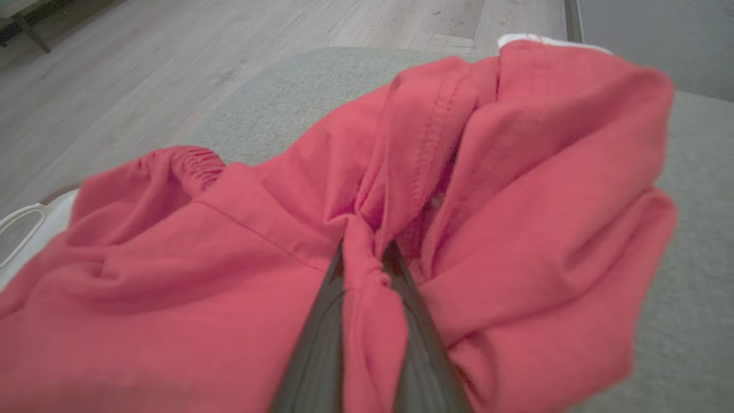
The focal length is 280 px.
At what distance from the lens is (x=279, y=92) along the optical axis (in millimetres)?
193

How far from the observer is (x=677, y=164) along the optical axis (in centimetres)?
13.6

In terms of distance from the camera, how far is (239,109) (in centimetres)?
18.8

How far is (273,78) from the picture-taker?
0.680 ft

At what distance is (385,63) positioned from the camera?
209 mm

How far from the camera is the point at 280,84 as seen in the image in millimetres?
200

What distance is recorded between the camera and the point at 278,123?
173 millimetres

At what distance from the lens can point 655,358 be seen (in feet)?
0.29

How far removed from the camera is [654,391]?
0.08m
